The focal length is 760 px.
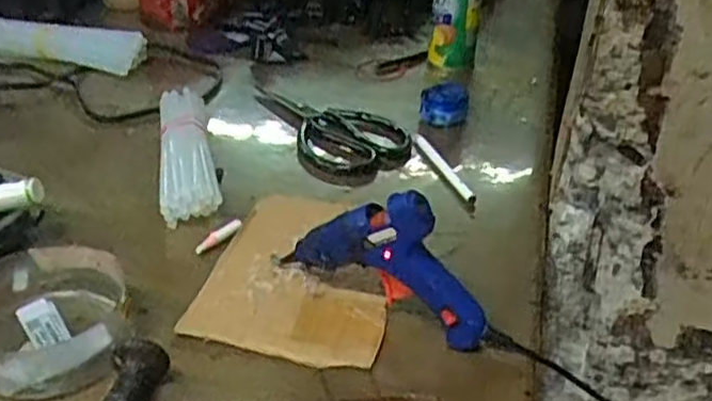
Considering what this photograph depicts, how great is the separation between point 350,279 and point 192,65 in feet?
1.378

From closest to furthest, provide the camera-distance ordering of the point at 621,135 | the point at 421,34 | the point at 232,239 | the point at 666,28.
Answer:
the point at 666,28
the point at 621,135
the point at 232,239
the point at 421,34

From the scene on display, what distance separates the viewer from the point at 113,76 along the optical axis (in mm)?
802

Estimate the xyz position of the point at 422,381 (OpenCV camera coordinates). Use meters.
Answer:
(0.040, 0.110, 0.465)

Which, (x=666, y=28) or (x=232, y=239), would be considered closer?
(x=666, y=28)

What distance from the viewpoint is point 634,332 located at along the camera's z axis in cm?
55.0

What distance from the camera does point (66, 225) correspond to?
0.579m

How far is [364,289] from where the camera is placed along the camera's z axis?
533mm

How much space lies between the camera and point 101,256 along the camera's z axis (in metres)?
0.492

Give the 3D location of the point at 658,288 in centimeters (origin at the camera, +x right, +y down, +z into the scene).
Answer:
(20.9, 6.1, 52.6)

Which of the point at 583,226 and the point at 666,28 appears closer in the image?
the point at 666,28

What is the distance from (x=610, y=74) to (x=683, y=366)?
0.232 metres

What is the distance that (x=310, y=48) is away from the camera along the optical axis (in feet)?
2.961

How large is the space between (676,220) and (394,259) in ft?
0.610

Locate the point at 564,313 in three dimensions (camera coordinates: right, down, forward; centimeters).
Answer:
(16.9, 9.1, 61.9)

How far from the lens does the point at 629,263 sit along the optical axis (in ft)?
1.761

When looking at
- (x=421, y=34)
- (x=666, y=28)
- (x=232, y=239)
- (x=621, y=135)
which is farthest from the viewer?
(x=421, y=34)

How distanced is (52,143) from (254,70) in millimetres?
257

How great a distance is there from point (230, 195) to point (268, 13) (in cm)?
41.3

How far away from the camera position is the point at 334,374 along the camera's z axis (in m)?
0.462

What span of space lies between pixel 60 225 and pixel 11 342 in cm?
13.3

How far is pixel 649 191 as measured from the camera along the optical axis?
48.9 centimetres

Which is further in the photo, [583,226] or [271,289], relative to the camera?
[583,226]
